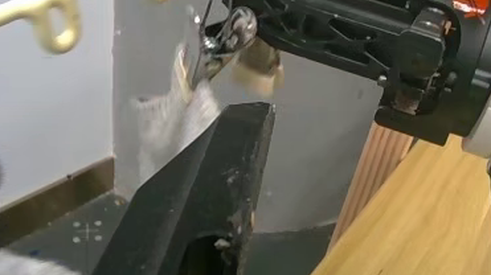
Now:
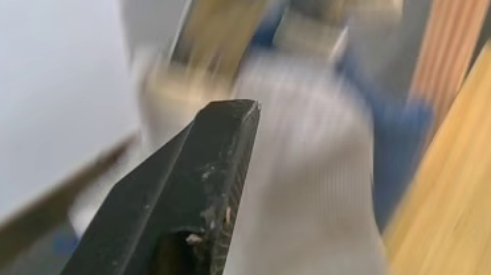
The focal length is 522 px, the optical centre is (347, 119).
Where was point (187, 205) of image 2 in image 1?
on the gripper
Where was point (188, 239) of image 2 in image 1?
on the gripper
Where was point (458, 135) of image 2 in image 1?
[396, 194]
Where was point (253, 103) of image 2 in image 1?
on the gripper
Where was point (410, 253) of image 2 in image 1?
out of view
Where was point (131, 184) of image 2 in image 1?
on the gripper
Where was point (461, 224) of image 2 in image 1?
[383, 272]
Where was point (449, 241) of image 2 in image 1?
out of view
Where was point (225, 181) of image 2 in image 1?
on the gripper
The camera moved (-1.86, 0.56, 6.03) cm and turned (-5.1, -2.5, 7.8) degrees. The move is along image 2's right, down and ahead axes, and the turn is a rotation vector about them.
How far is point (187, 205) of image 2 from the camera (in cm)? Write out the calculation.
Match in image 1: it moves with the camera, so can't triangulate
Estimated depth ≈ 6.5 cm
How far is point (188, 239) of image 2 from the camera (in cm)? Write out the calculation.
Match in image 1: it moves with the camera, so can't triangulate
Estimated depth ≈ 6.2 cm
